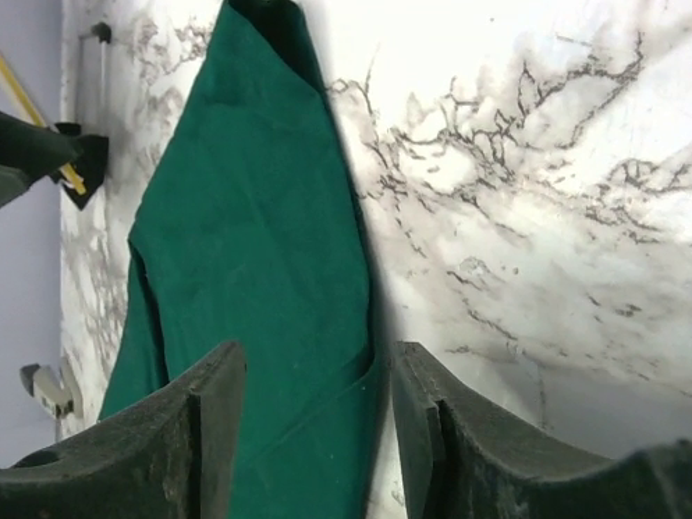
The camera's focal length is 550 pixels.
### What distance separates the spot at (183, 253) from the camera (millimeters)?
The spot at (183, 253) sits about 325 mm away.

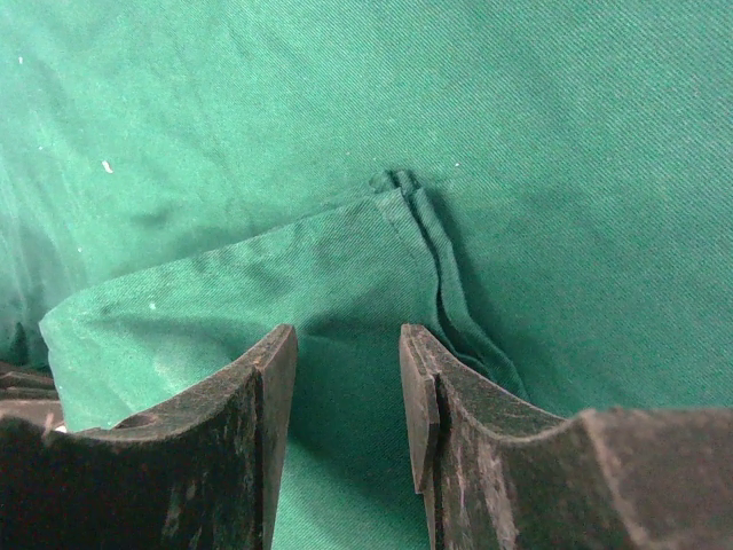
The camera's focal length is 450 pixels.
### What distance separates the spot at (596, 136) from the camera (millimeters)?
The spot at (596, 136) sits about 108 mm away.

